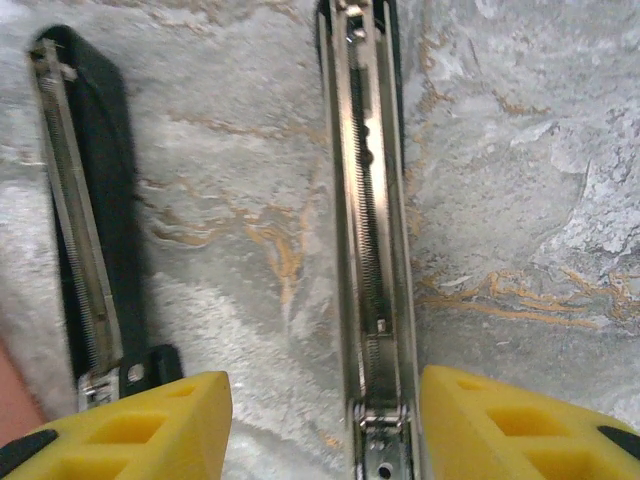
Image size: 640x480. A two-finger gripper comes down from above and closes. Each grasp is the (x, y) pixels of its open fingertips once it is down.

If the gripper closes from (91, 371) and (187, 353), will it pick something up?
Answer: No

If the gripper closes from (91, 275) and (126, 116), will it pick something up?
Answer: No

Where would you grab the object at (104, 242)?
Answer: [[49, 285], [183, 163]]

